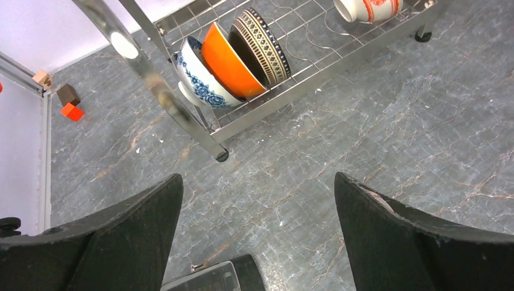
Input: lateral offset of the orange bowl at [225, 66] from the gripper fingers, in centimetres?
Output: 4.1 centimetres left
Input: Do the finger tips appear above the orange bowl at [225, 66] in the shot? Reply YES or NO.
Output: NO
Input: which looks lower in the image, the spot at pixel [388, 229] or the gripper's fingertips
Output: the spot at pixel [388, 229]
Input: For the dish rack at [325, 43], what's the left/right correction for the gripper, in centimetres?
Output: 11.9 centimetres right
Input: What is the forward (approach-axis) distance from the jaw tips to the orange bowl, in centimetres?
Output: 20.8 centimetres
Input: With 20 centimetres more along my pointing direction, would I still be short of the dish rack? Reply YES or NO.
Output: YES
